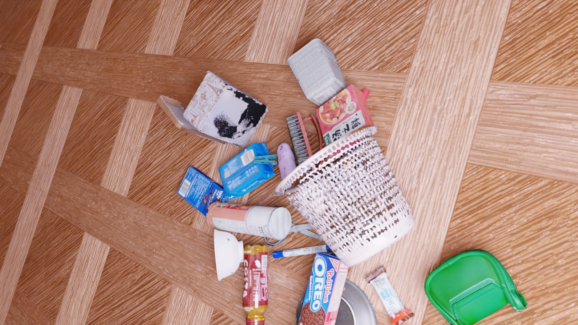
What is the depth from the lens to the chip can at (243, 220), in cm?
95.4
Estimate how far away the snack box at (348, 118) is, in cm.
87.8
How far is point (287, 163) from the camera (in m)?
0.929
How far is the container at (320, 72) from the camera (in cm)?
93.2
